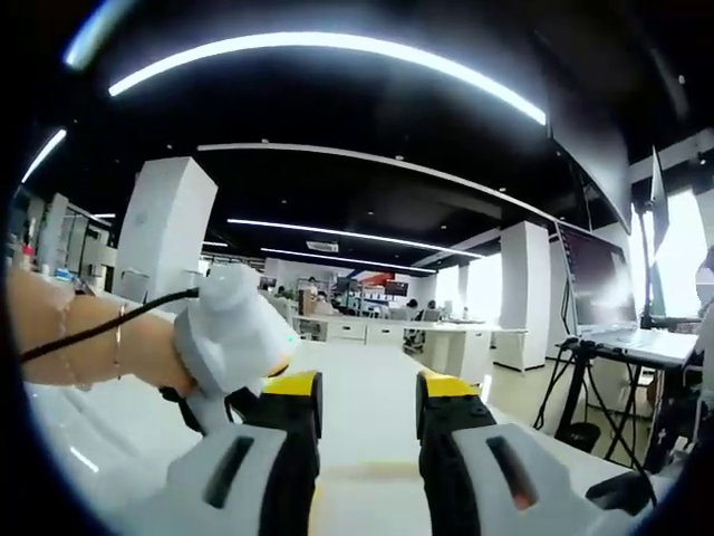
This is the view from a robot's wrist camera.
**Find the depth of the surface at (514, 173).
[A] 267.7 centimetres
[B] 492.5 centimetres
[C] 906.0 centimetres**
[A]

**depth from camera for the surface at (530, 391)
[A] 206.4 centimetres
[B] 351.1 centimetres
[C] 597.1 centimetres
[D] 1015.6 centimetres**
[A]

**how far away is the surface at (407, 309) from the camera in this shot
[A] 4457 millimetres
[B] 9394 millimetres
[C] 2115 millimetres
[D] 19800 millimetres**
[A]

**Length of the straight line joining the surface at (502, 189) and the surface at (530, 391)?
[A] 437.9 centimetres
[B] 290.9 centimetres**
[B]

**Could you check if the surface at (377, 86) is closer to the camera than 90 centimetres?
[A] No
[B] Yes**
[A]

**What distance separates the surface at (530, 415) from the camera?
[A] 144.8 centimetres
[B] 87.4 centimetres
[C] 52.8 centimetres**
[A]

